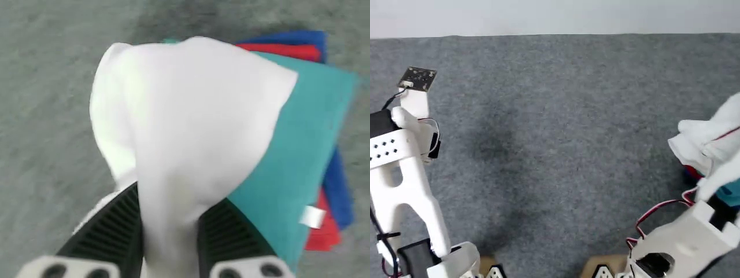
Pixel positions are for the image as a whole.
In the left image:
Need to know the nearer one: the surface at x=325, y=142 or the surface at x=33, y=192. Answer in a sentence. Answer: That's the surface at x=325, y=142.
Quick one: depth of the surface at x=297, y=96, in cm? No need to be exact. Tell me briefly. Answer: Estimated at 18 cm.
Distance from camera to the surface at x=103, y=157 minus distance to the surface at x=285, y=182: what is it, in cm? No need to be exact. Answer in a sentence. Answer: I'd say 10 cm.
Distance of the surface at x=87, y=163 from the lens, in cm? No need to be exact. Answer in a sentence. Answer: It's 29 cm away.
